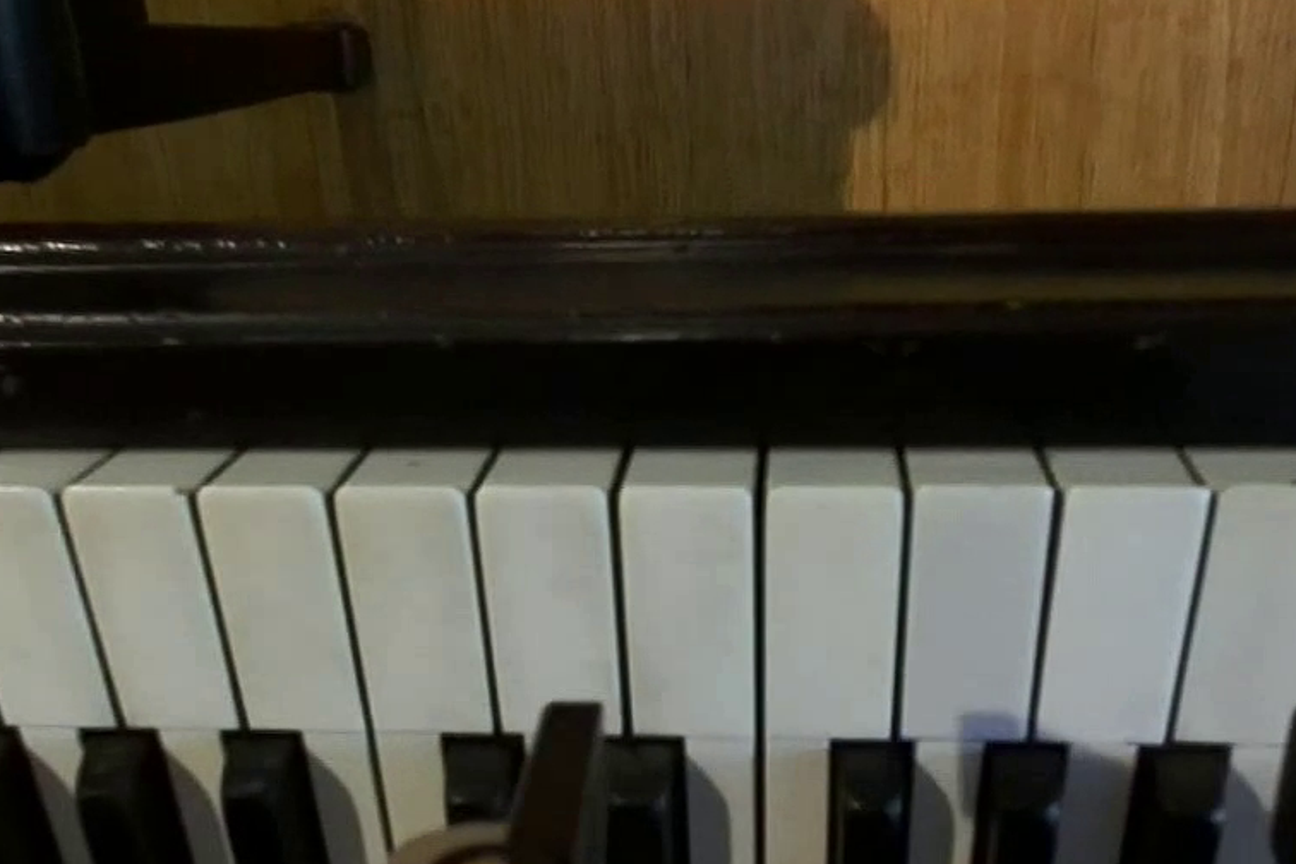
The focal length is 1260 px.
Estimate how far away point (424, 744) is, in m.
0.229
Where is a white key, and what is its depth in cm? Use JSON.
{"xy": [830, 487], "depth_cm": 20.1}
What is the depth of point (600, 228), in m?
0.258
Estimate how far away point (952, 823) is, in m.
0.229
